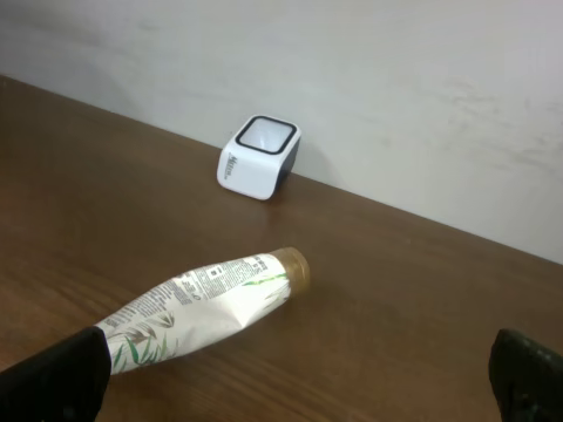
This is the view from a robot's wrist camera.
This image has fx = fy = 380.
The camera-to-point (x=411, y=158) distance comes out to 58.6 cm.
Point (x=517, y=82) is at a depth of 49.3 cm.
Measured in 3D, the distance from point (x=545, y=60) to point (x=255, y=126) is 40.4 cm.
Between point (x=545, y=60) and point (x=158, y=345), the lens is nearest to point (x=158, y=345).
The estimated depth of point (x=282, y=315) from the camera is 35.6 cm.
